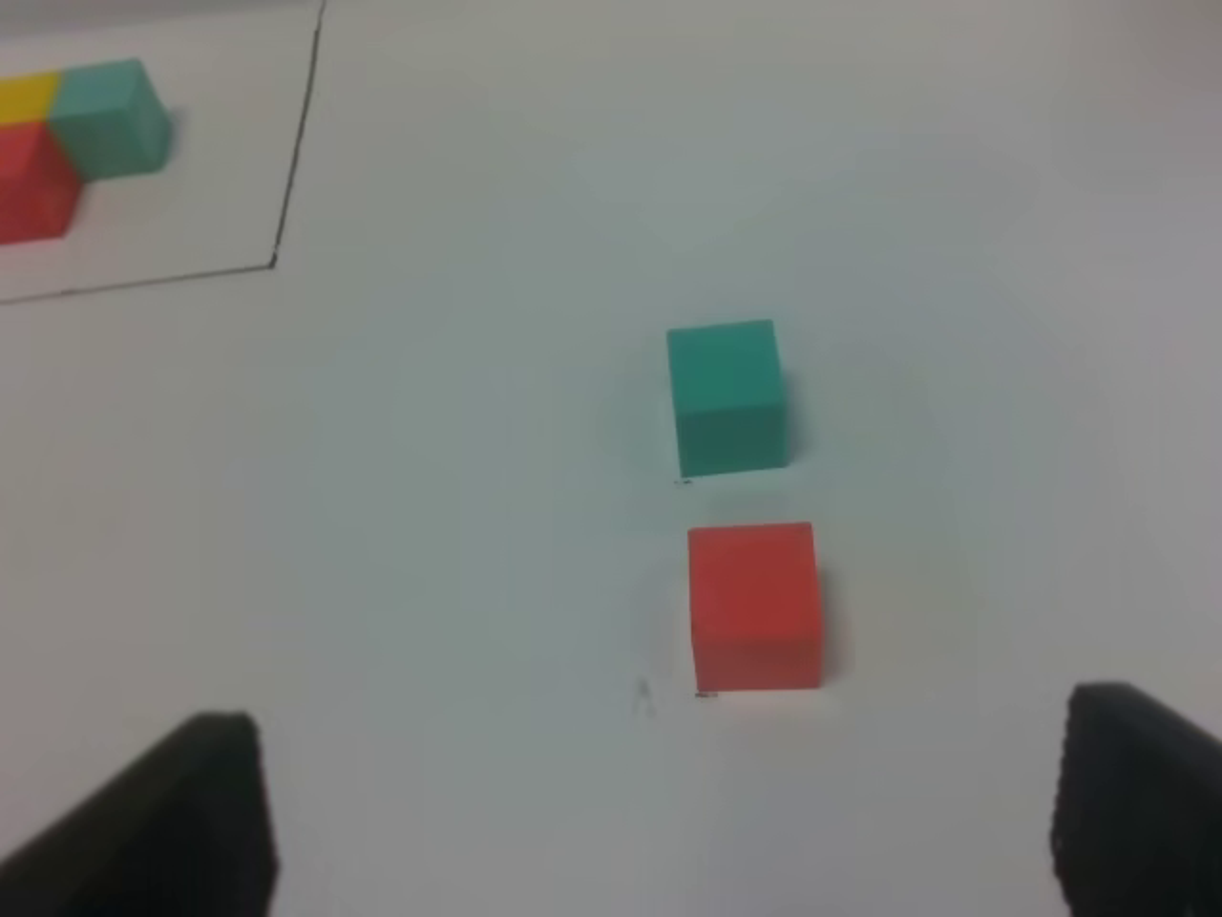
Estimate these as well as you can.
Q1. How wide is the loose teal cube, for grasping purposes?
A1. The estimated width of the loose teal cube is 0.039 meters.

